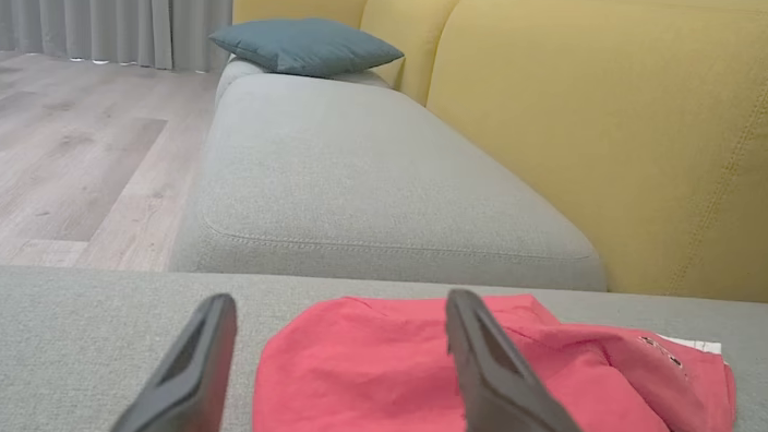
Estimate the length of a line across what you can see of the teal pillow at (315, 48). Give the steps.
Real span: about 57.6 cm
Opposite edges: (220, 48), (394, 48)
Span in pixels = 394 - 220 = 174 px
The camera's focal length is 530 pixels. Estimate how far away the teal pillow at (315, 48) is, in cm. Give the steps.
Distance = focal length * real span / span in pixels = 530 * 57.6 / 174 = 175.4 cm
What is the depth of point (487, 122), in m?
1.19
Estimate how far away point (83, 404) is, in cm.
28.8
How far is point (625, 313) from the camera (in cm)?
46.6
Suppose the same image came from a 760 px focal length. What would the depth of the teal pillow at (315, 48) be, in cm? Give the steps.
Distance = focal length * real span / span in pixels = 760 * 57.6 / 174 = 251.6 cm
